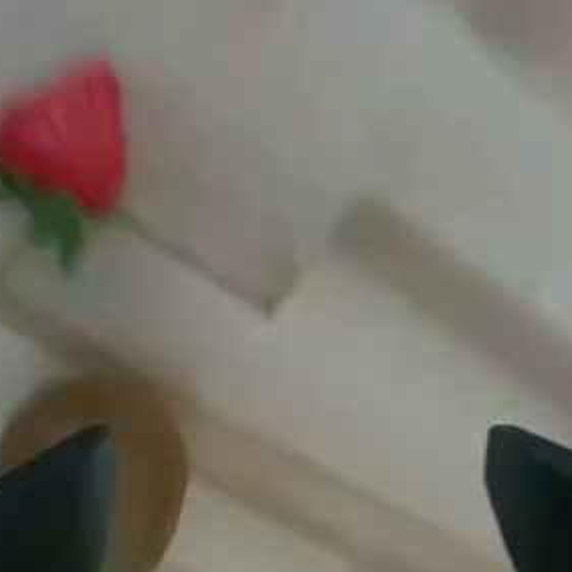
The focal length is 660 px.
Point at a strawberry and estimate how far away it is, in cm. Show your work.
Location: (51, 172)
Edge pixels: (17, 205), (120, 102)
Span in pixels = sqrt((120 - 17)^2 + (205 - 102)^2) = 146 px
Actual span: about 3.4 cm
Distance from the camera = focal length * actual span / span in pixels = 660 * 3.4 / 146 = 15.4 cm
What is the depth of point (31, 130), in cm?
14.2
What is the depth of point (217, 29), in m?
0.158
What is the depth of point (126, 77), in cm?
16.2
